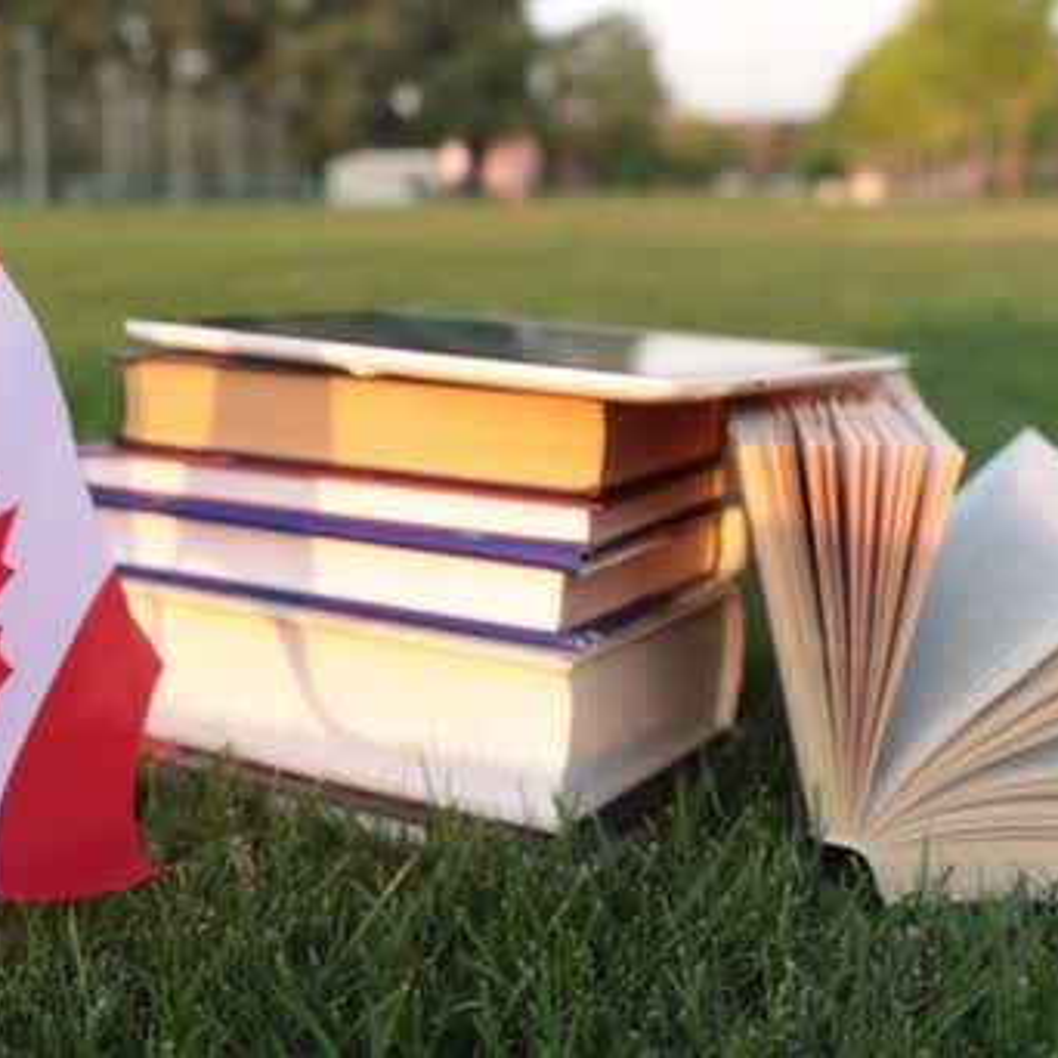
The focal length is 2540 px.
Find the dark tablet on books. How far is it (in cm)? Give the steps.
Position in the image: (524, 354)
Edges: (128, 329), (901, 366)
Apparent size = sqrt((901 - 128)**2 + (366 - 329)**2) = 774 px
True size ~ 26.3 cm
Depth = focal length * true size / apparent size = 2540 * 26.3 / 774 = 86.3 cm
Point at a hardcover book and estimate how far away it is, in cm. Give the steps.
Position in the image: (412, 561)
Edges: (109, 536), (709, 573)
Apparent size = sqrt((709 - 109)**2 + (573 - 536)**2) = 601 px
True size ~ 19.8 cm
Depth = focal length * true size / apparent size = 2540 * 19.8 / 601 = 83.7 cm
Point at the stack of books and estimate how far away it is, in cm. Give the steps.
Position in the image: (428, 580)
Edges: (94, 499), (737, 648)
Apparent size = sqrt((737 - 94)**2 + (648 - 499)**2) = 660 px
True size ~ 21.9 cm
Depth = focal length * true size / apparent size = 2540 * 21.9 / 660 = 84.3 cm
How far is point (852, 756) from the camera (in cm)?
78.1
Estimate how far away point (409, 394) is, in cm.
83.0
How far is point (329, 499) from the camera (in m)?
0.841
